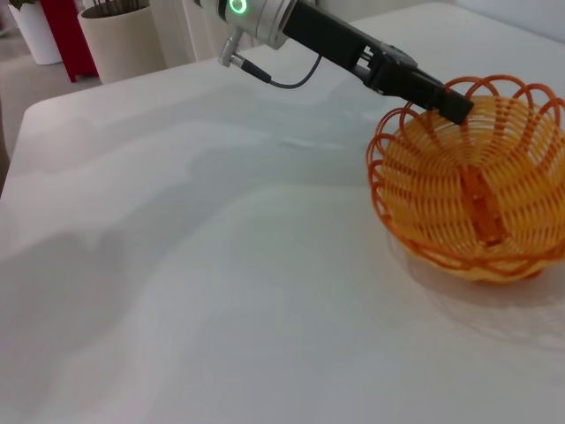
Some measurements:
Is the spot at pixel [410, 34] farther from the camera than the spot at pixel [522, 157], or is it the other way around?
Answer: the spot at pixel [410, 34]
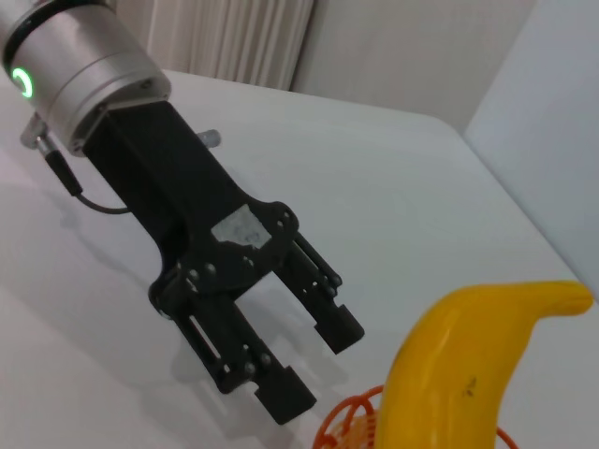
Is the spot at pixel [288, 180] farther from the camera than the spot at pixel [313, 417], or is it the other way around?
Answer: the spot at pixel [288, 180]
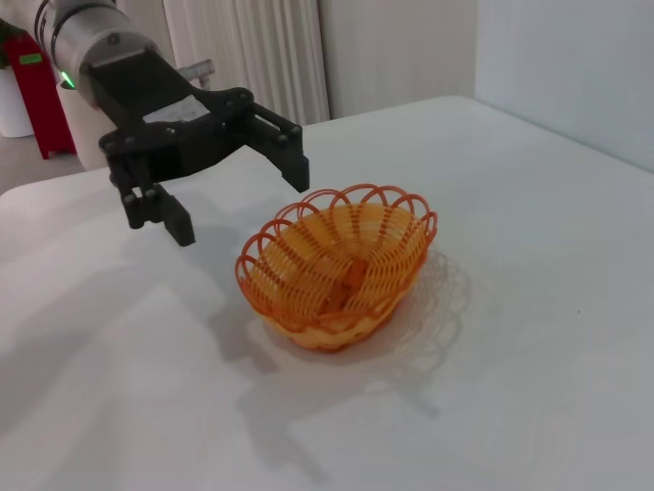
Is the spot at pixel [74, 402] farther from the camera than the spot at pixel [229, 309], or is it the other way around?
Answer: the spot at pixel [229, 309]
